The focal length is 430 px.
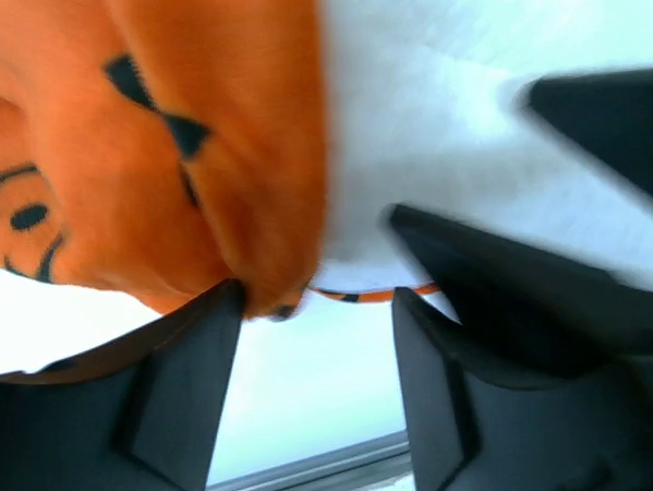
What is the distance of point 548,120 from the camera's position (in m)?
0.151

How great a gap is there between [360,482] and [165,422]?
317mm

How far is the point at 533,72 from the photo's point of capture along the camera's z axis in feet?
0.638

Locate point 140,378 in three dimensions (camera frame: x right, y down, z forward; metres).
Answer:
(-0.033, 0.023, 0.075)

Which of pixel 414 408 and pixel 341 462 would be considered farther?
pixel 341 462

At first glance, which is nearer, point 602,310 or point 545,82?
point 602,310

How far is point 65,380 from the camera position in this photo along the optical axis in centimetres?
6.4

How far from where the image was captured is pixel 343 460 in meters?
0.346

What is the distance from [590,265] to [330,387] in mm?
259

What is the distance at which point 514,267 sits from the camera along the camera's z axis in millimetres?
93

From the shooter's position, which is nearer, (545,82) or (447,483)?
(447,483)

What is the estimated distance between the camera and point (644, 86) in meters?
0.121

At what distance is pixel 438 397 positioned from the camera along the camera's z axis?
0.083m

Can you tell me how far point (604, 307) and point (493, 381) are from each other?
28 millimetres

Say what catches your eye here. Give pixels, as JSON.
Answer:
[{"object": "pillow", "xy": [420, 111]}, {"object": "pillowcase", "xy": [148, 144]}]

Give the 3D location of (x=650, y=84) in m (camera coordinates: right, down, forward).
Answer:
(0.093, -0.046, 0.120)

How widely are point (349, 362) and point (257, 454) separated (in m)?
0.099

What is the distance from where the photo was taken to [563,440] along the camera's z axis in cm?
4.5
